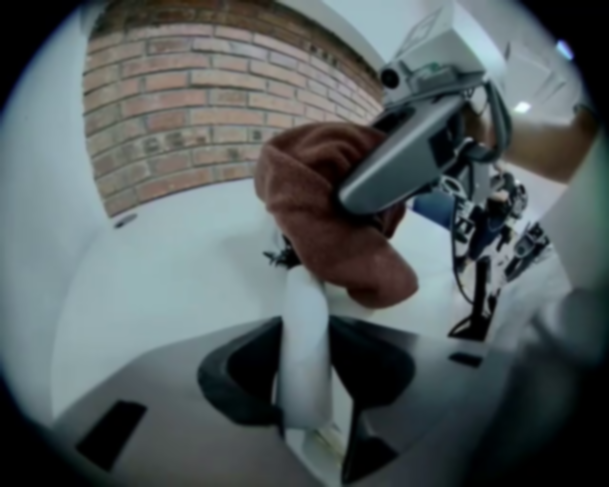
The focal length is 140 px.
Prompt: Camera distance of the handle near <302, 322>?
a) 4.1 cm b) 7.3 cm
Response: b)

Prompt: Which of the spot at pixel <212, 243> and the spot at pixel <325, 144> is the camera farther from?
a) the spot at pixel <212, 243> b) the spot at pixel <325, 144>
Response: a)

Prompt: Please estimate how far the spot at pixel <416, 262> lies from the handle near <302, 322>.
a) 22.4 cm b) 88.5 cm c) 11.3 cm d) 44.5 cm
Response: a)

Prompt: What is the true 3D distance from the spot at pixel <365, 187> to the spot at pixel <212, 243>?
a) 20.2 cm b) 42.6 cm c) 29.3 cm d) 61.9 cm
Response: a)

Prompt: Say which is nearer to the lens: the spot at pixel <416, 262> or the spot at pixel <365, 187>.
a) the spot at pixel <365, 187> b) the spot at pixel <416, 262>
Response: a)

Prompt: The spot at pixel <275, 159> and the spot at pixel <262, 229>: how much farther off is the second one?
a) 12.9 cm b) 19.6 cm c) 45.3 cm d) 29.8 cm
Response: a)

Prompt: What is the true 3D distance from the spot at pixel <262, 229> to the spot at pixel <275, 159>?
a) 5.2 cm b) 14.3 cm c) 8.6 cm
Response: b)

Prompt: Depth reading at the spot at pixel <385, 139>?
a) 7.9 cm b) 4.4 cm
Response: a)

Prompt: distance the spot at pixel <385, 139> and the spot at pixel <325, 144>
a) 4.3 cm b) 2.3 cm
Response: a)

